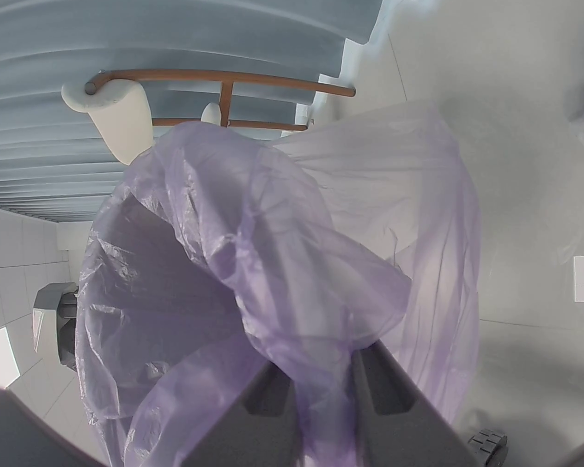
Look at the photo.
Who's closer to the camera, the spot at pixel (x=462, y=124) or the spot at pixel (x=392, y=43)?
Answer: The spot at pixel (x=462, y=124), I think.
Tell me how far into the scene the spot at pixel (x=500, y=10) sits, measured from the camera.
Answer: About 209 mm.
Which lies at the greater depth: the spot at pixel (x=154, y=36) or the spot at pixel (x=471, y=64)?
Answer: The spot at pixel (x=154, y=36), it's more distant.
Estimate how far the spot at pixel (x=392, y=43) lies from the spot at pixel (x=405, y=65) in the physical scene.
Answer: 89 mm or so.
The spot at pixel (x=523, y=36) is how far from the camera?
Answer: About 196 mm.
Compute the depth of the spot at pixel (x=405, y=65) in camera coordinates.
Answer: Its depth is about 454 mm.
